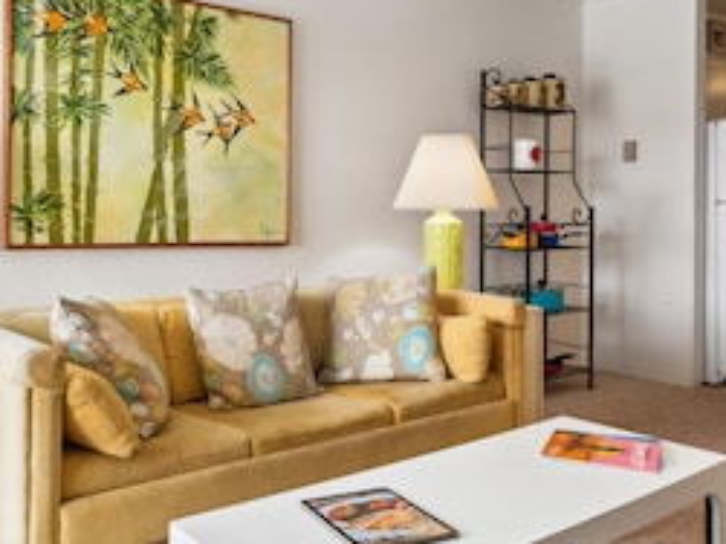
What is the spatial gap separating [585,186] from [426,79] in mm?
1589

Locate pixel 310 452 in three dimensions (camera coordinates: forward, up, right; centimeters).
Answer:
(250, -55, -17)

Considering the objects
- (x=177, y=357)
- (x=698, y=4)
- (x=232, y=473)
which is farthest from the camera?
(x=698, y=4)

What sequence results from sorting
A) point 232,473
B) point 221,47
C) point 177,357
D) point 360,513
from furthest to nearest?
point 221,47
point 177,357
point 232,473
point 360,513

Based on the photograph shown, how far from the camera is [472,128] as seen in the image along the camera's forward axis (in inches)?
184

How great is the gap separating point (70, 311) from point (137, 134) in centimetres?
113

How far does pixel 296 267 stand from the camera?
3.86 metres

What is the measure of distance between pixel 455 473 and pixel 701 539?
1078mm

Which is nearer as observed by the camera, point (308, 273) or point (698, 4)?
point (308, 273)

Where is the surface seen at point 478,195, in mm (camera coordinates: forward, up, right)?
(3790, 365, 522)

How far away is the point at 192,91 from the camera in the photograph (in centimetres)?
335

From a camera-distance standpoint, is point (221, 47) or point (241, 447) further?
point (221, 47)

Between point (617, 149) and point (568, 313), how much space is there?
1.10m

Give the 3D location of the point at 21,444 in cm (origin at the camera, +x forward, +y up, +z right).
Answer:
(192, -42, -84)

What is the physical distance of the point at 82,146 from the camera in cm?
306

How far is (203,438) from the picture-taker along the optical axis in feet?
7.58

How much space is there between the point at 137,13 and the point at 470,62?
2.11 meters

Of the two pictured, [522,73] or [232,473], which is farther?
[522,73]

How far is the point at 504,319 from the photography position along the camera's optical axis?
10.6 feet

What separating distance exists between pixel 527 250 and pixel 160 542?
2923 mm

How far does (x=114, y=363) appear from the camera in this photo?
2.29 m

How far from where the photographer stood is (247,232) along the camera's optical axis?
142 inches

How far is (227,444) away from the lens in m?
2.31
